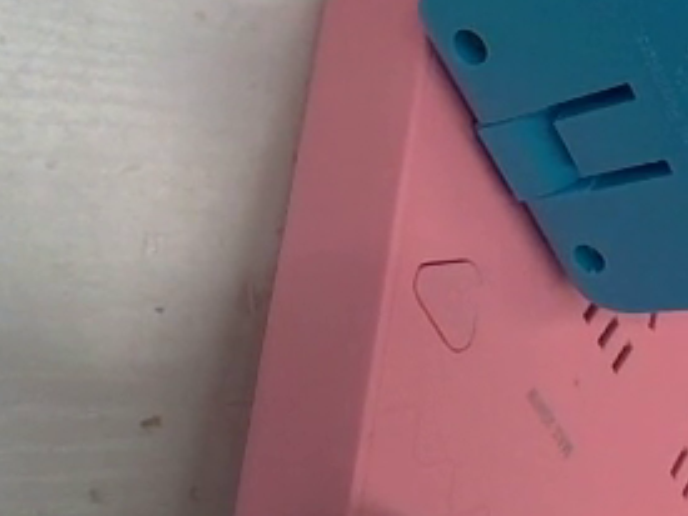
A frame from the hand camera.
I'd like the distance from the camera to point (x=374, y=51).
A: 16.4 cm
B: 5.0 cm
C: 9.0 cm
A
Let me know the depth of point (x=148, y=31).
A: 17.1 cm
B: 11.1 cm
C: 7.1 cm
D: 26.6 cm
A
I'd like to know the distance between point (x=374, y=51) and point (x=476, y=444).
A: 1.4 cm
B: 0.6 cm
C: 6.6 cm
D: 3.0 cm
C
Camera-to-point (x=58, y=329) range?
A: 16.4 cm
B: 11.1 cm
A
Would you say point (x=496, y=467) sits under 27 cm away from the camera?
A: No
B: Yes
B
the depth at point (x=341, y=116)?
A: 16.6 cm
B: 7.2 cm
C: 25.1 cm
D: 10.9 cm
A
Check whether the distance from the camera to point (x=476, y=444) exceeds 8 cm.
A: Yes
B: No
A
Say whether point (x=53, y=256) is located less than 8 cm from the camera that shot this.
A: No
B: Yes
A
